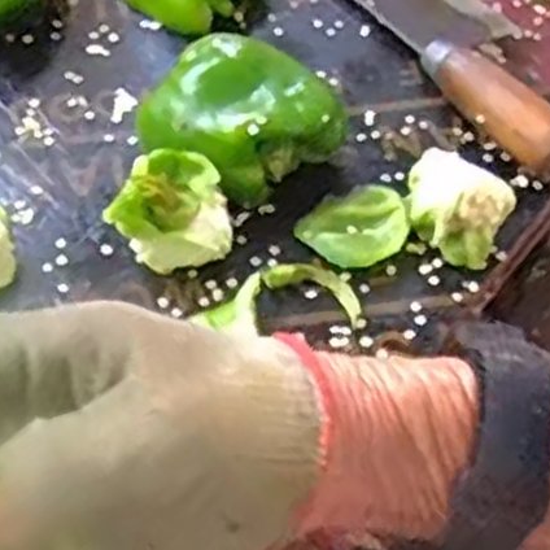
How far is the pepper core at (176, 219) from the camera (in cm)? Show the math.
Edges: (102, 216), (230, 217)
Actual size ≈ 5.9 cm
Apparent size = √((230 - 102)² + (217 - 216)²) = 128 px
Focal length ≈ 990 px
Distance from the camera = focal length · actual size / apparent size = 990 · 5.9 / 128 = 45.6 cm
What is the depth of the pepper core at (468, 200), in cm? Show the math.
Edges: (407, 179), (498, 231)
Actual size ≈ 4.8 cm
Apparent size = √((498 - 407)² + (231 - 179)²) = 105 px
Distance from the camera = focal length · actual size / apparent size = 990 · 4.8 / 105 = 45.3 cm
